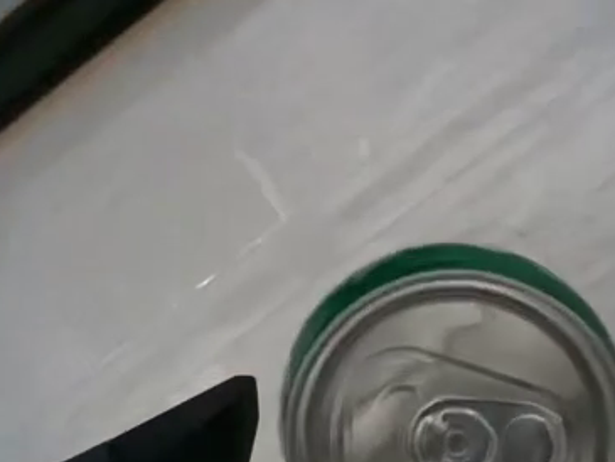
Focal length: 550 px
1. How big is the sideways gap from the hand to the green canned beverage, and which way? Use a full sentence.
The left-right offset of the green canned beverage with respect to the end effector is 0.4 cm to the right.
